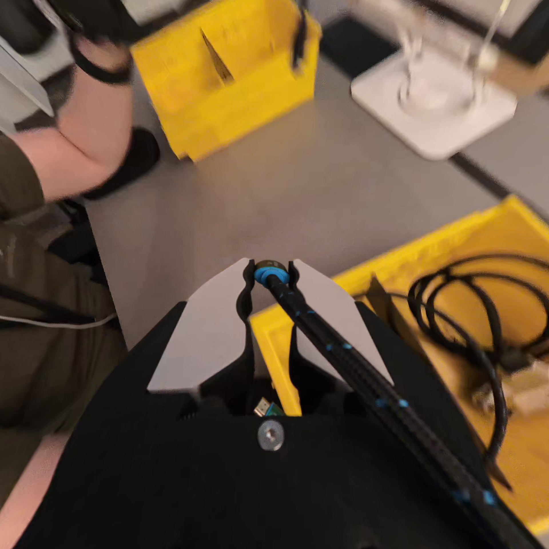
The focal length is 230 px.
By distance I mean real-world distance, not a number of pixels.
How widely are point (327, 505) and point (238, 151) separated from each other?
19.27 inches

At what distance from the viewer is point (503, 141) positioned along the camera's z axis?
1.140 ft

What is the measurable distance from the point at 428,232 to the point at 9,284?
1.935 ft

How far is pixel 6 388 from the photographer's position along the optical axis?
27.5 centimetres

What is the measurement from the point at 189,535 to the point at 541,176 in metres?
0.511

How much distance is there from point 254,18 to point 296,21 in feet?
0.435

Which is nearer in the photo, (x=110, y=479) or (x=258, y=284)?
(x=110, y=479)

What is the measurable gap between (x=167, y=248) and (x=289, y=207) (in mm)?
222

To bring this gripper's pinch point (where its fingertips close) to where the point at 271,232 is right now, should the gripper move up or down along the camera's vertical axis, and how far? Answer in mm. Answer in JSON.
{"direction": "up", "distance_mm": 62}

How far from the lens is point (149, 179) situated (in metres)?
0.458

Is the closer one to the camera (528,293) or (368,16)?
(528,293)

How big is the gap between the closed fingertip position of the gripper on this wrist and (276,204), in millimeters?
266

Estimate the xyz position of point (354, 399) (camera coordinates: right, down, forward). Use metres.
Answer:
(0.022, 0.034, 0.063)

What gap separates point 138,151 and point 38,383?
1.388 ft

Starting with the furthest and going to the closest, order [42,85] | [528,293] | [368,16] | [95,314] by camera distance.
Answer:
[42,85] > [368,16] > [95,314] > [528,293]

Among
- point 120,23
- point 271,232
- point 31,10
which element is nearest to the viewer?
point 31,10

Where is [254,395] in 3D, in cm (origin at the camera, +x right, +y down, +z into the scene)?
(-2.5, 15.0, 28.6)

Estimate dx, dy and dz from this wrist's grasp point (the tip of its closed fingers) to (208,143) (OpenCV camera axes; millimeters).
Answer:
(-121, -237, 283)

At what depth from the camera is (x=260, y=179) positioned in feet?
1.340

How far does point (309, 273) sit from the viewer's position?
4.44 inches

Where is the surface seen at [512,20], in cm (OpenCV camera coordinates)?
(21.9, -23.3, 21.1)

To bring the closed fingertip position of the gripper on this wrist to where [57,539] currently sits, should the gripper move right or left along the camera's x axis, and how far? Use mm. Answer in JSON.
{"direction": "left", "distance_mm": 34}

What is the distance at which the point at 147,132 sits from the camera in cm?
47.5

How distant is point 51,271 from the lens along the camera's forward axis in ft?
1.269

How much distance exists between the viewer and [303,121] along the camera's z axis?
1.415 feet

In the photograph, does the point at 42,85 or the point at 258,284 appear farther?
the point at 42,85

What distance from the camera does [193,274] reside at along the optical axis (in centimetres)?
37.5
